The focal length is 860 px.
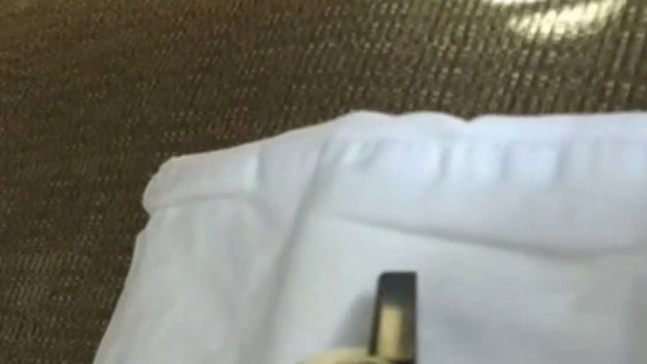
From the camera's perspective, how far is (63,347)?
0.909 feet

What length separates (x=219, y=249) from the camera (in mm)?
198

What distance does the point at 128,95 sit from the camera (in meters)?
0.309

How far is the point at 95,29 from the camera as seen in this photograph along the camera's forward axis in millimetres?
345

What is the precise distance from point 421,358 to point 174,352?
0.063m

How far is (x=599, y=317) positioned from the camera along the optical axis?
0.499ft

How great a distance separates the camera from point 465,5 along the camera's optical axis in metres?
0.232

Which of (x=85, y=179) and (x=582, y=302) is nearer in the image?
(x=582, y=302)

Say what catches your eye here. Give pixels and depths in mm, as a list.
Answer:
- white cloth (555,332): 155 mm

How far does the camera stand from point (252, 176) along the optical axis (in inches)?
7.77

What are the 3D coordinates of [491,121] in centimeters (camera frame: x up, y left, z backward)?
(1.2, -3.4, -17.3)

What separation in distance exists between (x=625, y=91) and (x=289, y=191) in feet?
0.256

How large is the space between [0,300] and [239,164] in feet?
0.476

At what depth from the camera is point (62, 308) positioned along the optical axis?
28.4 cm

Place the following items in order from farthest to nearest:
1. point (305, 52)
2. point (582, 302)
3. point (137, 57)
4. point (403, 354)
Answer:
point (137, 57), point (305, 52), point (582, 302), point (403, 354)

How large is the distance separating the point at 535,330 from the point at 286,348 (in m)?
0.049

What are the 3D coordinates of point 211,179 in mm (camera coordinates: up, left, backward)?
(0, 26, -207)
